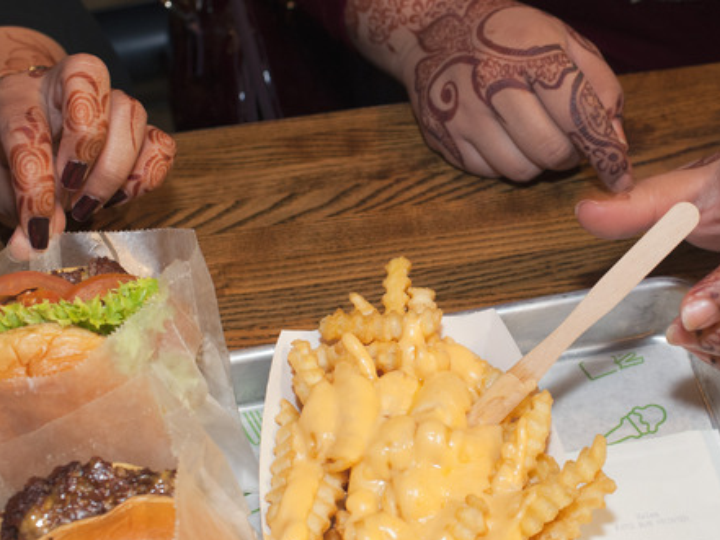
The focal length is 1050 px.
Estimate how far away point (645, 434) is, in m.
0.479
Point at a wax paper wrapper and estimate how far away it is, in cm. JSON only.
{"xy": [121, 356], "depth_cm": 42.7}
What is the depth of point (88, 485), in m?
0.392
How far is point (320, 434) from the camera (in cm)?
39.8
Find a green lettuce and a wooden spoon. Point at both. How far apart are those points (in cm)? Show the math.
Green lettuce: pixel (41, 314), depth ≈ 44.5 cm
Wooden spoon: pixel (585, 314), depth ≈ 42.0 cm
Difference in the image plane ≈ 22.7 cm
Depth difference = 44.5 − 42.0 = 2.5 cm
Distance = √(difference in the image plane² + depth difference²) = √(22.7² + 2.5²) = 22.8 cm
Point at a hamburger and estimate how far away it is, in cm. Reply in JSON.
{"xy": [36, 323], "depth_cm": 43.9}
